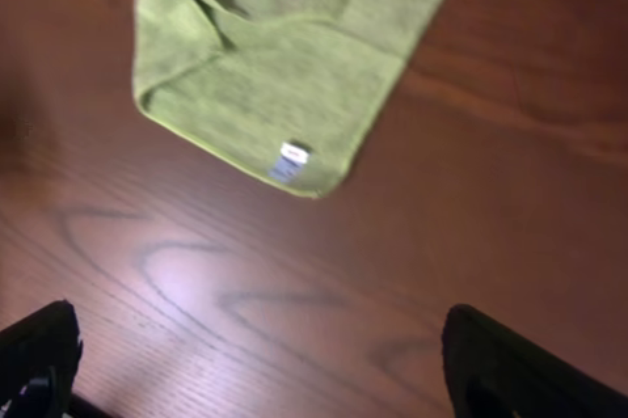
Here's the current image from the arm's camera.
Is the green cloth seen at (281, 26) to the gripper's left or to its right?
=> right
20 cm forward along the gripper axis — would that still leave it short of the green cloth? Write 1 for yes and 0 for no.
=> 1
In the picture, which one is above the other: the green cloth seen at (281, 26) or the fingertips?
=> the green cloth seen at (281, 26)
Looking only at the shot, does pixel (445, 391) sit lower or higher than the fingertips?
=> lower
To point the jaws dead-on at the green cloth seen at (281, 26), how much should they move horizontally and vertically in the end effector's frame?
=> right: 2.0 cm, up: 3.9 cm
